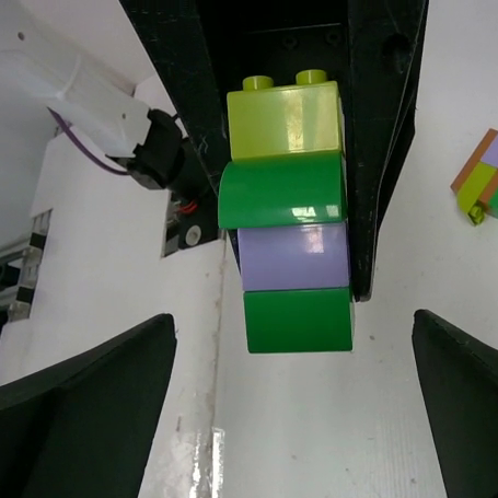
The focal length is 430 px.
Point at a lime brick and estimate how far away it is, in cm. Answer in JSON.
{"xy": [286, 119], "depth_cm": 12.0}
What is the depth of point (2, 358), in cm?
84.4
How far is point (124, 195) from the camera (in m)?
0.761
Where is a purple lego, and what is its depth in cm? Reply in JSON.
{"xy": [282, 257], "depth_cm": 12.6}
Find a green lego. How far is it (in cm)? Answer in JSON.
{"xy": [286, 320], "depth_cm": 13.1}
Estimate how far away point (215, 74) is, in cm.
12.2
